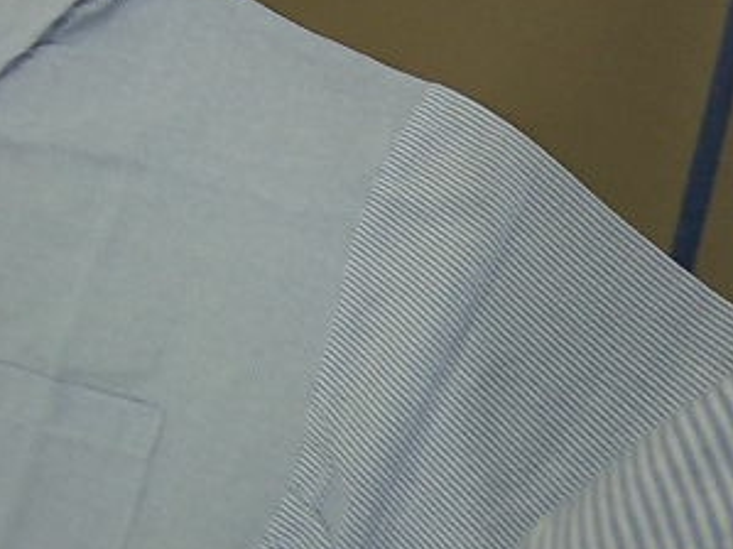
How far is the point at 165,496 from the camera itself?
48.4 cm

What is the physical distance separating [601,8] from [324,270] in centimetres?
15.9

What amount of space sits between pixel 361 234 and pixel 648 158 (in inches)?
4.79

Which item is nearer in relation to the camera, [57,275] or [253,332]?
[253,332]

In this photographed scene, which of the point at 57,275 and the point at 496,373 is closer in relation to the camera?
the point at 496,373

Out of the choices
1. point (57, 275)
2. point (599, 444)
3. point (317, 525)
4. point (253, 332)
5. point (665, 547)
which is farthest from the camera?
point (57, 275)

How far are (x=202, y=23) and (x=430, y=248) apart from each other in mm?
165

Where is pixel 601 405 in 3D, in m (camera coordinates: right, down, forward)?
(0.090, 0.050, 0.434)

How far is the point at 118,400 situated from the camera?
503mm

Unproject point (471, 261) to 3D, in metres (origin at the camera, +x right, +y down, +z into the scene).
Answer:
(0.043, -0.006, 0.465)

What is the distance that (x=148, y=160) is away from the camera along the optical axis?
20.84 inches

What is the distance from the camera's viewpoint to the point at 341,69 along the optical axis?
20.00 inches

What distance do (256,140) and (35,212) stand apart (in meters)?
0.118

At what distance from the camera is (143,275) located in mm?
515

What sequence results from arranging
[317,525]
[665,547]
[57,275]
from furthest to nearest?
[57,275] → [317,525] → [665,547]

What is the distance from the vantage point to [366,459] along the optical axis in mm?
459

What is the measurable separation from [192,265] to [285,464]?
0.333ft

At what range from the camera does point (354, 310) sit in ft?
1.564

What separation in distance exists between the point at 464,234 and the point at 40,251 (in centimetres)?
20.7

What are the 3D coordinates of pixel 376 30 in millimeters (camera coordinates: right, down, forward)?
(4, -109, 507)

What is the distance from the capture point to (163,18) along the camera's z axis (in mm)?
547

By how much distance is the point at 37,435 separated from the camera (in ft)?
1.679

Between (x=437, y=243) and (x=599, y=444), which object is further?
(x=437, y=243)
